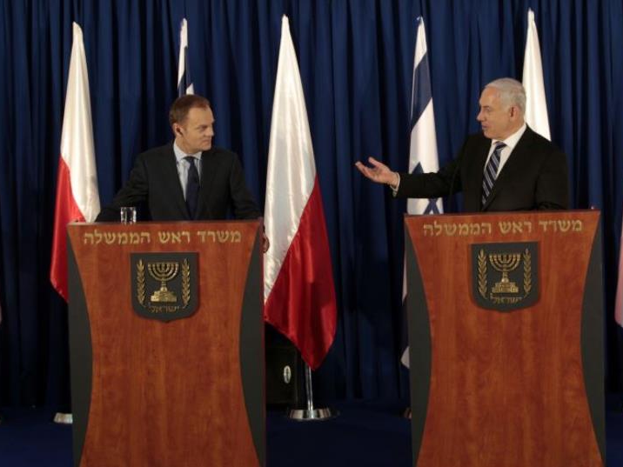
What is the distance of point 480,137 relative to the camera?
9.77 m

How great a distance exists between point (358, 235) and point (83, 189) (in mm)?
1951

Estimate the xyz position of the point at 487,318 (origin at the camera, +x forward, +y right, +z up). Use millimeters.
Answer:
(7821, 660, -319)

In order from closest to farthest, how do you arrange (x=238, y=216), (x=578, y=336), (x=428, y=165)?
(x=578, y=336) → (x=238, y=216) → (x=428, y=165)

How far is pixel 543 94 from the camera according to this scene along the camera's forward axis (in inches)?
480

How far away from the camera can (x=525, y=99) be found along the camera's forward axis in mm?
9344

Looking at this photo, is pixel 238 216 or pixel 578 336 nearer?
pixel 578 336

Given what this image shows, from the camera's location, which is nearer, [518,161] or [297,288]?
[518,161]

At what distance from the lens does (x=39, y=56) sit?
1301 cm

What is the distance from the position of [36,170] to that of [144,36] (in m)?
1.09

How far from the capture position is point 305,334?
11836 millimetres

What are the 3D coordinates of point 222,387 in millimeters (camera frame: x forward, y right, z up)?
(8047, -344, -593)

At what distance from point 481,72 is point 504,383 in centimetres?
547

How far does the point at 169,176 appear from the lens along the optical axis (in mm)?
10039

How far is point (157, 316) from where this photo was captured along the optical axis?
316 inches

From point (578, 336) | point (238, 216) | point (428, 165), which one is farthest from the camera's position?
point (428, 165)

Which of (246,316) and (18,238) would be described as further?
(18,238)

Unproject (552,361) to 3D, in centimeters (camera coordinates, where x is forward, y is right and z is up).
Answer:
(783, 90, -48)

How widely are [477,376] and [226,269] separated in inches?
40.8

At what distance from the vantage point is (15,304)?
42.7 ft

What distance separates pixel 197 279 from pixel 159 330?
260 millimetres

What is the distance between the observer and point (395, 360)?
43.4 feet

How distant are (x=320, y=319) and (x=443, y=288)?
407 centimetres
